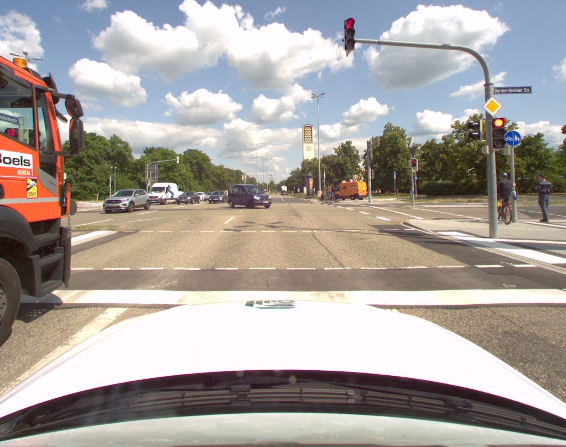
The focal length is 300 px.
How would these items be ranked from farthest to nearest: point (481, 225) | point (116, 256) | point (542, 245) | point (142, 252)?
point (481, 225)
point (542, 245)
point (142, 252)
point (116, 256)

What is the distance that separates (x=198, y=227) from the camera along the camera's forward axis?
11374 millimetres

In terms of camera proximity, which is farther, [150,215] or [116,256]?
[150,215]

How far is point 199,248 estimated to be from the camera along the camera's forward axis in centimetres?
747

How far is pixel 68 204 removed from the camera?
12.5ft

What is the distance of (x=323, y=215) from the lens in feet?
50.3

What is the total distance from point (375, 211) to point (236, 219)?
7.82 metres

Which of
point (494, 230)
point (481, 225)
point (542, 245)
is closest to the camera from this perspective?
point (542, 245)

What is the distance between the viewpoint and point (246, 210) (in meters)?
19.4

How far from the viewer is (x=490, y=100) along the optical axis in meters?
8.25

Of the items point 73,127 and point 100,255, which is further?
point 100,255

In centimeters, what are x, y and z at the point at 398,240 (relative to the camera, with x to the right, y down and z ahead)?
(311, 42, 868)

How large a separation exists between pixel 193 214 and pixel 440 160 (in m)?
45.9

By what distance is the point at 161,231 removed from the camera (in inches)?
406

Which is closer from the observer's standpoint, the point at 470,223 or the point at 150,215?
the point at 470,223

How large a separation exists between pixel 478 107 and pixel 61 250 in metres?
9.96

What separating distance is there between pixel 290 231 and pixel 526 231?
23.0 ft

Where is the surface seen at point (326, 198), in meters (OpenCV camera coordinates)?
(4.55, -2.70, 33.30)

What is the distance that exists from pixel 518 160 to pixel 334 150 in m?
25.7

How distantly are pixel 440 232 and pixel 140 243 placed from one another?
8.89 m

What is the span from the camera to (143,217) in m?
16.4

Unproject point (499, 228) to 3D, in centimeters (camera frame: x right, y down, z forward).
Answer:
(694, 10, 1038)

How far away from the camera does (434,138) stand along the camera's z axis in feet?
187
